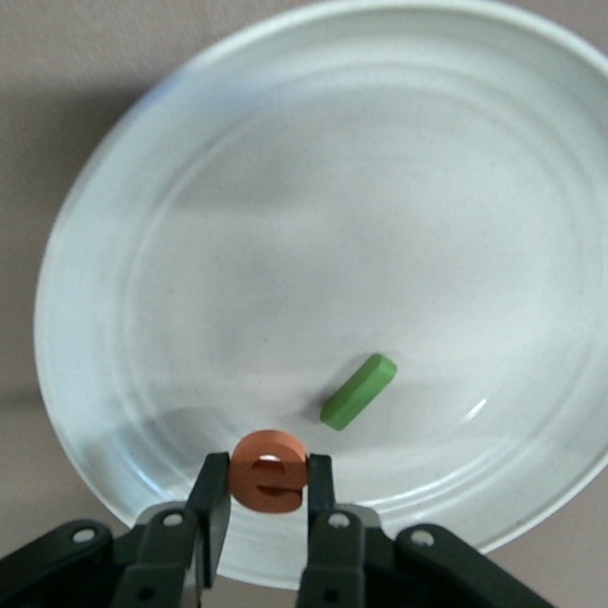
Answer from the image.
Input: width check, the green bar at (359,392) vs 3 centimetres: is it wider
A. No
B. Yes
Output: A.
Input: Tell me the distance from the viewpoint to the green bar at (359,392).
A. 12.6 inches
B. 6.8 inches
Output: B.
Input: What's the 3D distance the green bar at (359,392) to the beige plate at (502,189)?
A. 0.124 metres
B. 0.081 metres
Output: B.
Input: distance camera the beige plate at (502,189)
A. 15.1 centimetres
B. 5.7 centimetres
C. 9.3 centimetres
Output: A.
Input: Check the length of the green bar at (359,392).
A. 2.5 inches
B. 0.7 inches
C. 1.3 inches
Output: C.
